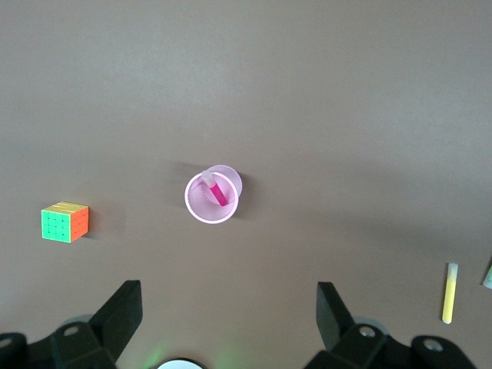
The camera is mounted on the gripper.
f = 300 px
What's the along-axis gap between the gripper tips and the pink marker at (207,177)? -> The approach depth from the fingertips to the pink marker at (207,177) is about 31.3 cm.
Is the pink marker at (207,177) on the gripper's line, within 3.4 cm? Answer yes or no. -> no
